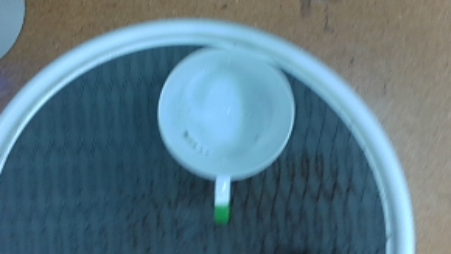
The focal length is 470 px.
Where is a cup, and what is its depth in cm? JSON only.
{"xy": [226, 111], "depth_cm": 32.1}
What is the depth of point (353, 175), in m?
0.331
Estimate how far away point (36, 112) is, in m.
0.330
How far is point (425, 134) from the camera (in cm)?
50.6
